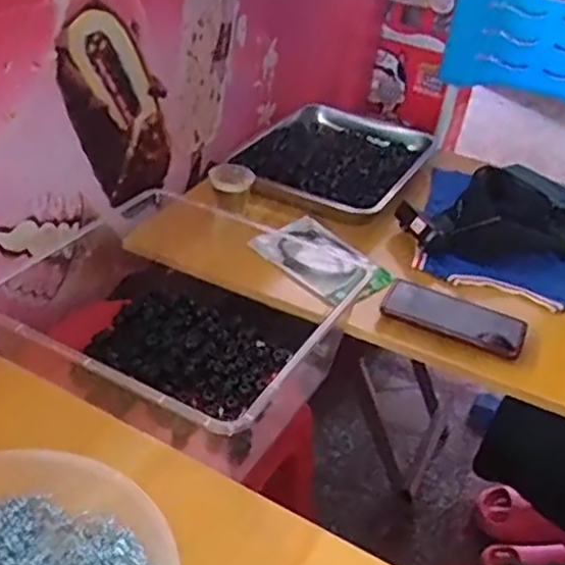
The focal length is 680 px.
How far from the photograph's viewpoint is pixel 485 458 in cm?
96.5

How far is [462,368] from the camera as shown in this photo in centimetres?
79.1

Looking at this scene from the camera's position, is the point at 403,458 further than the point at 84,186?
Yes

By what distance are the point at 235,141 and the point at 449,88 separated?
614 millimetres

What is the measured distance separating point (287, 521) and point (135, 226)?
534 mm

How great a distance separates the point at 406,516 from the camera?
46.91 inches

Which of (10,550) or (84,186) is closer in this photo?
(10,550)

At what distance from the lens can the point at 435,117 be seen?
1616 mm

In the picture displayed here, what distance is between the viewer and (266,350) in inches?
31.50

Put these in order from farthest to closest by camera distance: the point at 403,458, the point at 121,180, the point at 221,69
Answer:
the point at 403,458 → the point at 221,69 → the point at 121,180

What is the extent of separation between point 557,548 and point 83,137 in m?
0.960

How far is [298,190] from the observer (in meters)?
1.012

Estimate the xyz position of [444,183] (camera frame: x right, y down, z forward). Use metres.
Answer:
(0.267, -0.163, 1.149)

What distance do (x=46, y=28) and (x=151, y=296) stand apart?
1.043 ft

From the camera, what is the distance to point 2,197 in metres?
0.747

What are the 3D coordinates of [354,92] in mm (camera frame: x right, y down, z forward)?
(179, -474, 1748)

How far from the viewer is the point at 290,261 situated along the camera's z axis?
0.908 m

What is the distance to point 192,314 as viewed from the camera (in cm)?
82.6

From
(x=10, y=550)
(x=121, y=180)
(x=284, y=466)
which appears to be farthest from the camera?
(x=121, y=180)

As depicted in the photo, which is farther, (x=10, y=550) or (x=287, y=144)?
(x=287, y=144)

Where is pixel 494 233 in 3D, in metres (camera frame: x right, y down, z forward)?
(0.289, -0.067, 0.949)

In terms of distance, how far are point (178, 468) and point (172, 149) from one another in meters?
0.586

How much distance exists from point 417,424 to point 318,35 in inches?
38.24
